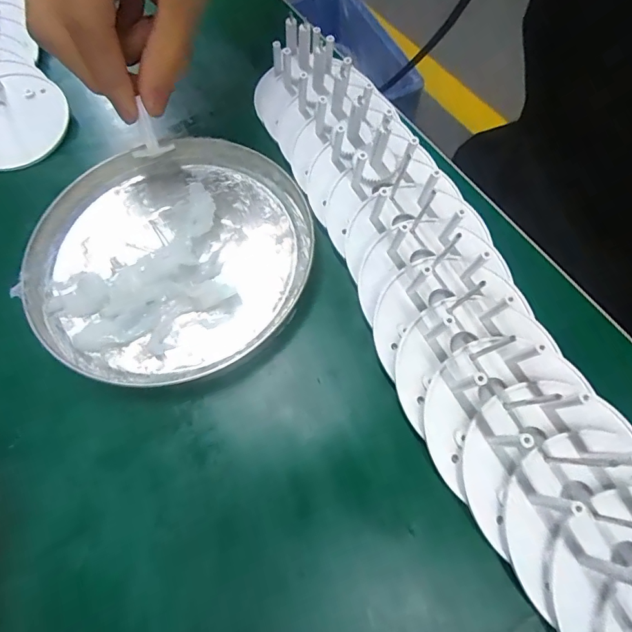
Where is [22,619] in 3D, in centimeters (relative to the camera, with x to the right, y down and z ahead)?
(-9.2, 9.5, 13.9)

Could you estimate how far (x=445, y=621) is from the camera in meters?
0.14

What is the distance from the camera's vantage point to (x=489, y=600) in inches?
5.80

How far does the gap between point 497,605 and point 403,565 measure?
1.15 inches

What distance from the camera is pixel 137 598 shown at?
0.15m

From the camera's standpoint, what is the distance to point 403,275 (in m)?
0.18

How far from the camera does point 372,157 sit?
0.664ft

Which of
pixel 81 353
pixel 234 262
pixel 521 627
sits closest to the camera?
pixel 521 627

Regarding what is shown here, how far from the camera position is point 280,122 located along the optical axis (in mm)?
228

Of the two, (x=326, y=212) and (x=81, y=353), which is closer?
(x=81, y=353)

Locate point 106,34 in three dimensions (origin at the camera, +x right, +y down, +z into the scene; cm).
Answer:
(-8.2, -11.1, 16.6)

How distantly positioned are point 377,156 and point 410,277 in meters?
0.06

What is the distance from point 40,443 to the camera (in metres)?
0.17

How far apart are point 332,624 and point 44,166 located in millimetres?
251

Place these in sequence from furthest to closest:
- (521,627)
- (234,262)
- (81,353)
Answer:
(234,262) → (81,353) → (521,627)

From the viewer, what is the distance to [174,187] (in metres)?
0.22

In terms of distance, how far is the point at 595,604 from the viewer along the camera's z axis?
0.14 meters

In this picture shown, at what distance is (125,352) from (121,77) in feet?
0.38

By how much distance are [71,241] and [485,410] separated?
195mm

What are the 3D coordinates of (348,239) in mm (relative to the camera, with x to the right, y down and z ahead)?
(14, -34, 197)

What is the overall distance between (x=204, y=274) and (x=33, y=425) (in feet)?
0.30

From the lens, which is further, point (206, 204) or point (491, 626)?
point (206, 204)

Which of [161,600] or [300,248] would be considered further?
[300,248]
